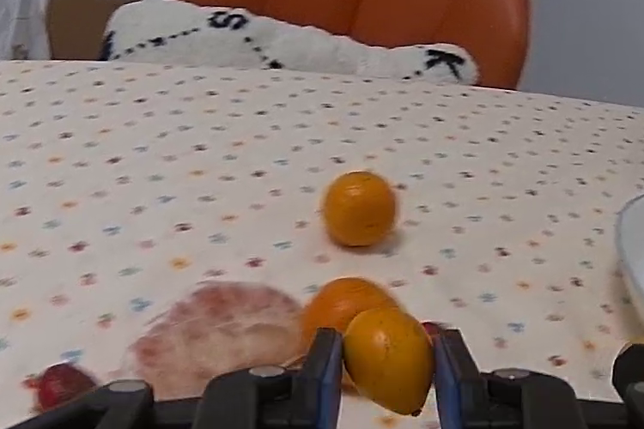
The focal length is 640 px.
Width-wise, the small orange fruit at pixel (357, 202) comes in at 38mm.
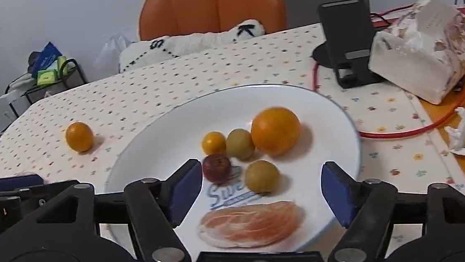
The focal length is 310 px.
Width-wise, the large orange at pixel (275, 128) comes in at 41mm.
